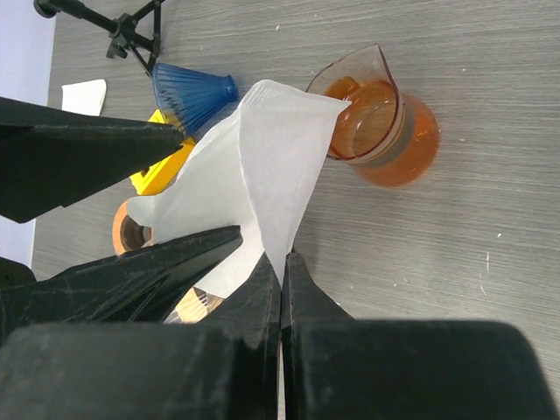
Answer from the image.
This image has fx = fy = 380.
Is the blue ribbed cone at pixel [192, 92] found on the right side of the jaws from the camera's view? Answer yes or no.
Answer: no
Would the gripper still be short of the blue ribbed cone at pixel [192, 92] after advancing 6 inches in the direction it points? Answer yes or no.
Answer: yes
